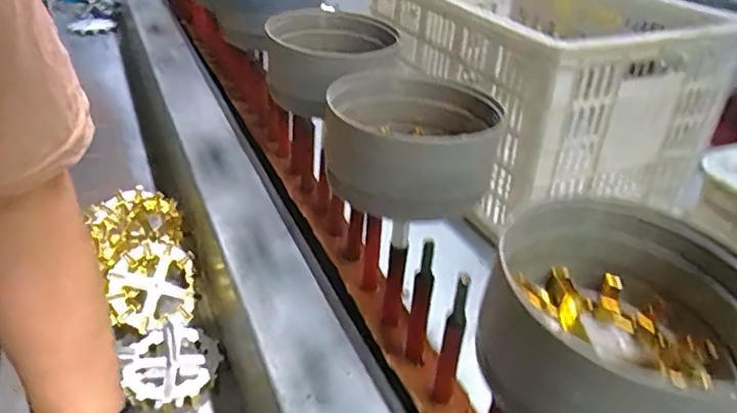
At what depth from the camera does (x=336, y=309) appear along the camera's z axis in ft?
1.961

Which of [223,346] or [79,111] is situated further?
[223,346]

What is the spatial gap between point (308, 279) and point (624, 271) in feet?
1.236

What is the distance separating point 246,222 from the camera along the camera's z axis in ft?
2.376

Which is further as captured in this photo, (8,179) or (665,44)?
(665,44)

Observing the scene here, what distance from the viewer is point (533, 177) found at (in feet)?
2.290

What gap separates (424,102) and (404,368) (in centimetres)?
23.2

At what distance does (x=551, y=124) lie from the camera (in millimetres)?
624

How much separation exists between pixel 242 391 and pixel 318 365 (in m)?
0.207

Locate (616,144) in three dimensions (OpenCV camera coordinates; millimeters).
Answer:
(306, -76, 709)

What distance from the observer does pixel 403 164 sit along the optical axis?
391mm

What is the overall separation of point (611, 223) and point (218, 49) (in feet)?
3.330

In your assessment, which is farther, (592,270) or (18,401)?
(18,401)

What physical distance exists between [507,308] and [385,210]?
17.2 cm

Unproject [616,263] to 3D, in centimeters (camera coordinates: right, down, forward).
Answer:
(14.8, 3.4, 34.4)

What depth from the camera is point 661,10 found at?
0.682 meters

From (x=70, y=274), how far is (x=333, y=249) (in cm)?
30.4

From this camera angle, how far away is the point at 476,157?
1.322 feet

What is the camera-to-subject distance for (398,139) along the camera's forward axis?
0.382 m

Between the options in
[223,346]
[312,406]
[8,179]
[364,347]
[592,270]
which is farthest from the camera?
[223,346]

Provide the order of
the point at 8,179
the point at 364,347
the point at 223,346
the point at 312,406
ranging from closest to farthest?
the point at 8,179 → the point at 312,406 → the point at 364,347 → the point at 223,346

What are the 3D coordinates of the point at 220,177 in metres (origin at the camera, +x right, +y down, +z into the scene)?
(-0.210, -0.041, 0.818)

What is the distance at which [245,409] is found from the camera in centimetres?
68.3
